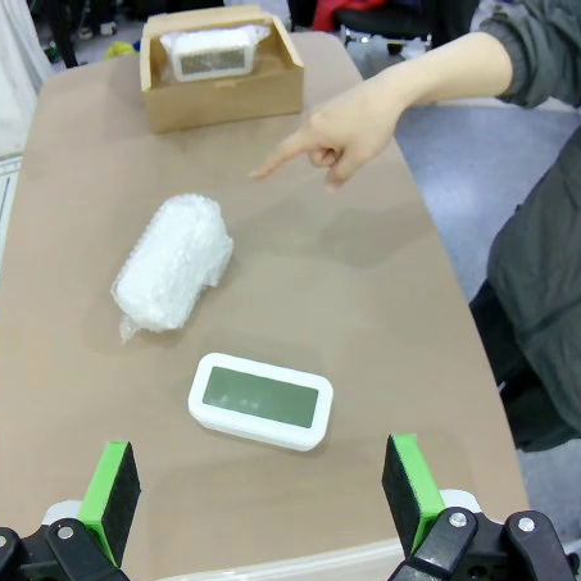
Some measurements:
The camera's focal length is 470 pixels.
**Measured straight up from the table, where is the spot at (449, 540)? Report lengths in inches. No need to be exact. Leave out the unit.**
15

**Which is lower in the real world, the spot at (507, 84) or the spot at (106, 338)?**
spot at (106, 338)

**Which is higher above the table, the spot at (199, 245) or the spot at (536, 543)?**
spot at (536, 543)

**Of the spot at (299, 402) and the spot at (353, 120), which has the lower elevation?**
spot at (299, 402)

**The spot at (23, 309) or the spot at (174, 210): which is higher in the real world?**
spot at (174, 210)

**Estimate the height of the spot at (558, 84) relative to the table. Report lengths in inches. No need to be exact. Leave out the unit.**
9

